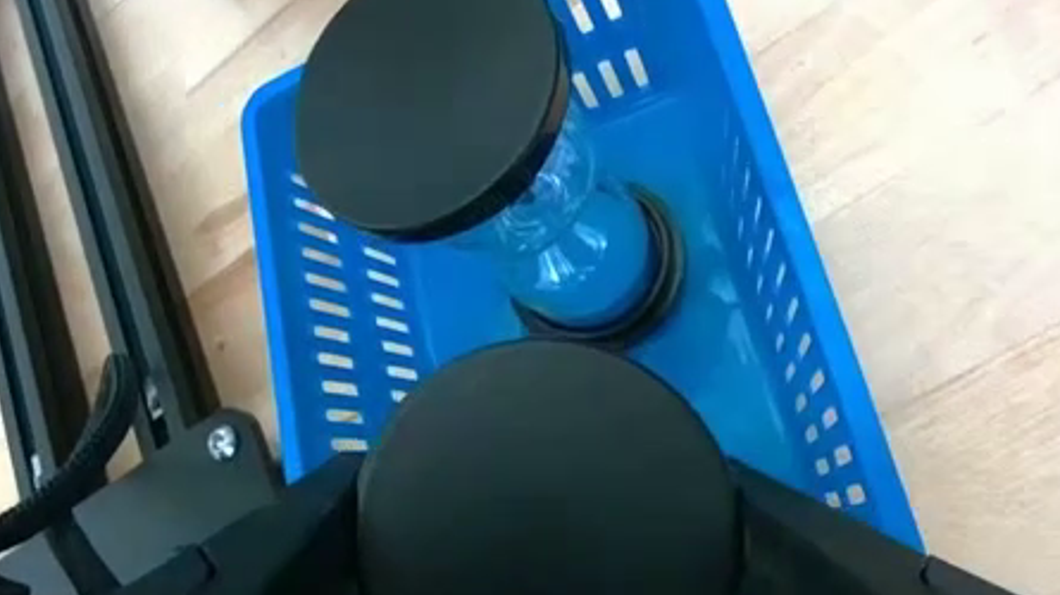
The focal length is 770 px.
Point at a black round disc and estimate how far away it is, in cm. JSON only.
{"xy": [551, 508], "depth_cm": 8.8}
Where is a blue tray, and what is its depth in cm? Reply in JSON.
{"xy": [387, 308], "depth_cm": 21.4}
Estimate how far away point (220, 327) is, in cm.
26.2
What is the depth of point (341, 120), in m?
0.121
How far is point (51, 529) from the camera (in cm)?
18.8
